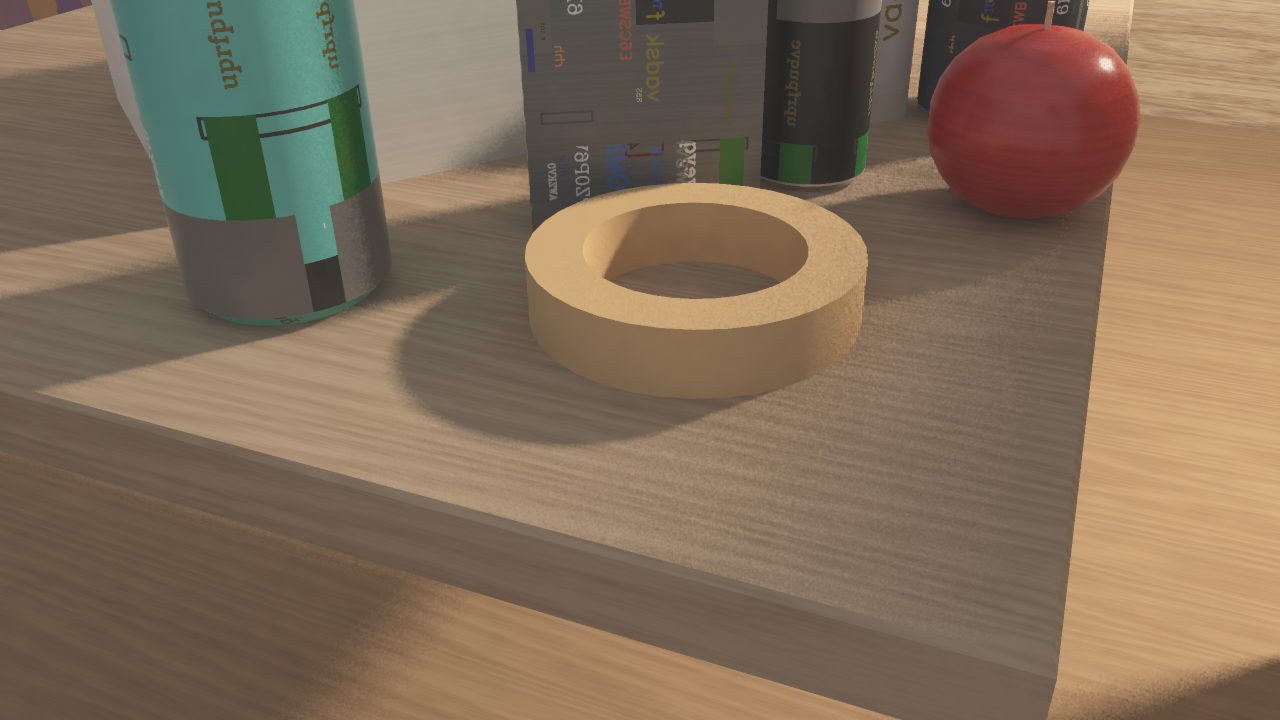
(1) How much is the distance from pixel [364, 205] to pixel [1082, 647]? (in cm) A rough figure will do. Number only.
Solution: 101
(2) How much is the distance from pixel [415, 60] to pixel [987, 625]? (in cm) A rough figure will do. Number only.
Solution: 34
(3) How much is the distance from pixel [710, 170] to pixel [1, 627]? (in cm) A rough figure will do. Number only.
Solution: 111
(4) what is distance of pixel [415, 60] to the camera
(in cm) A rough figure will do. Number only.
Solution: 46
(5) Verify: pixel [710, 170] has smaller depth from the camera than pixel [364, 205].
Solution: no
